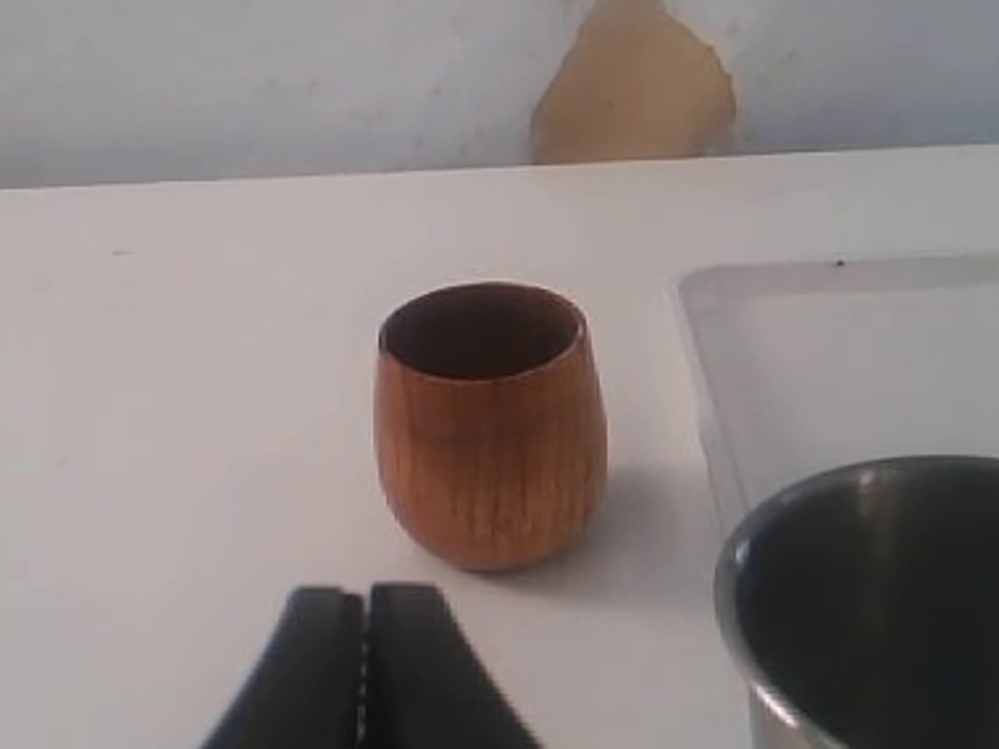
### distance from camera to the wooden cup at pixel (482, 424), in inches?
Approx. 15.0 in

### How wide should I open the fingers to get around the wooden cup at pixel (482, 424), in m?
Approx. 0.072 m

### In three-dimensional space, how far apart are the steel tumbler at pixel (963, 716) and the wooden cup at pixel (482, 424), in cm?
Approx. 14.7 cm

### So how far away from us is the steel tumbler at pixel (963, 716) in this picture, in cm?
Approx. 28.2 cm

